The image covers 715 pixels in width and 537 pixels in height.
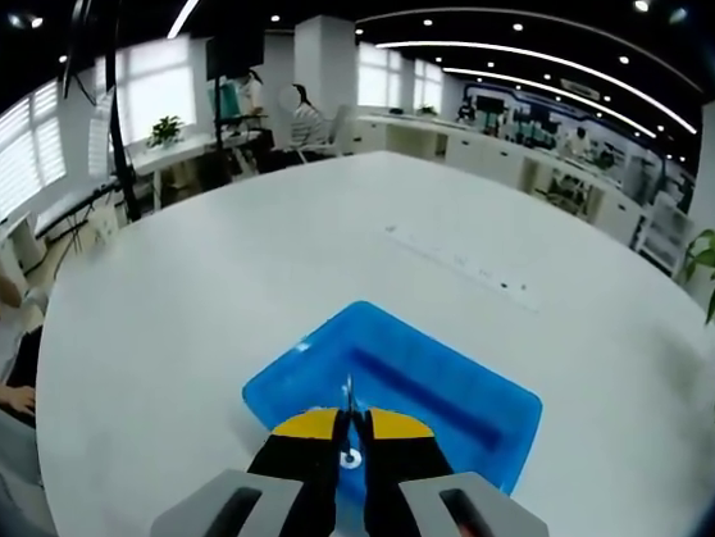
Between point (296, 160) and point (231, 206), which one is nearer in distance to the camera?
point (231, 206)

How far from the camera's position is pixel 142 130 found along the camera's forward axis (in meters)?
2.480

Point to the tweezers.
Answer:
[350,396]

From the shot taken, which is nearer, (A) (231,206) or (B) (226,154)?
(A) (231,206)

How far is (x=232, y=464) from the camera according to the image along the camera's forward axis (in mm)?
143

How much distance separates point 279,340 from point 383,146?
301.5 centimetres

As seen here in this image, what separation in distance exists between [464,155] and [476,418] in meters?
2.517

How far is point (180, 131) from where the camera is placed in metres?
2.250

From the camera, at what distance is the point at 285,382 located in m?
0.173

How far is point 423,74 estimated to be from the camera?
4.618 meters

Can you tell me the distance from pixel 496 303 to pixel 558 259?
226 millimetres

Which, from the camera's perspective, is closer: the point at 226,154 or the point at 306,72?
the point at 226,154

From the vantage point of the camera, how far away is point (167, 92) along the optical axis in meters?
2.472

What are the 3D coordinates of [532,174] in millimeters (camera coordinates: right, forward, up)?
(1794, 2245, 973)

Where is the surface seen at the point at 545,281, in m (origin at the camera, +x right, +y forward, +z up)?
(0.284, 0.340, -0.017)

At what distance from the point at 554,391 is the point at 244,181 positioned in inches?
31.08

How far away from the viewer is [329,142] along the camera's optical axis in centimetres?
212.9

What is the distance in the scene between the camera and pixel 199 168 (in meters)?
2.187
